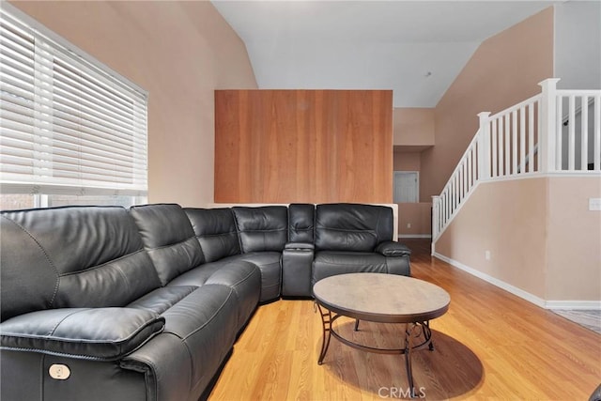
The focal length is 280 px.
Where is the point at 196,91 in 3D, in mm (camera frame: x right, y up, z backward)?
(-1297, 1361, -3445)

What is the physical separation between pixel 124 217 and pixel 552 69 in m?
5.79

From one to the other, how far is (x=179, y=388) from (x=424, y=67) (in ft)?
23.2

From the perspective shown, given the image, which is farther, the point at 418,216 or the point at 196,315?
the point at 418,216

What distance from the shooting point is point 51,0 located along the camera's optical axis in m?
1.62

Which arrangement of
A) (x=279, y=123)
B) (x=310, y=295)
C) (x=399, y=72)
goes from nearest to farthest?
(x=310, y=295), (x=279, y=123), (x=399, y=72)

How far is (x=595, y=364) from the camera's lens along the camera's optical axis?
182cm

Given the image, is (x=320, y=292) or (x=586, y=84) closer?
(x=320, y=292)

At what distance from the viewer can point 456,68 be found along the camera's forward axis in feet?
20.5

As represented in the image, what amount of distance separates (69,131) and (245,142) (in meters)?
2.35

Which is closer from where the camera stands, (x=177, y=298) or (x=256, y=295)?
(x=177, y=298)

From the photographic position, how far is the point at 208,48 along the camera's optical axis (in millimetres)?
3725

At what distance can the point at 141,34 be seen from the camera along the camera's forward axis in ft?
7.84

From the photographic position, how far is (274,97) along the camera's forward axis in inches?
155

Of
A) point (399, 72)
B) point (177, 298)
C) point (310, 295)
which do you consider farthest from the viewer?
point (399, 72)

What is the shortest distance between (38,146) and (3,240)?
712 mm

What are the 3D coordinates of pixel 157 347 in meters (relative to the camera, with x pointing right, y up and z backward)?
(-0.55, -0.57, -1.06)

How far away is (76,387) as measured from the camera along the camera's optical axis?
1003 millimetres

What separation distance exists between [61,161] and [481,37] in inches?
260

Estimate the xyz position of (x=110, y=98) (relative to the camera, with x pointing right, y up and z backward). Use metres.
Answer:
(-1.47, 0.79, -2.13)

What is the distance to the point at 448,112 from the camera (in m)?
6.97

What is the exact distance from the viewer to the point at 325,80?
20.7 feet

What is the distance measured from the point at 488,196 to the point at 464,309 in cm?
179
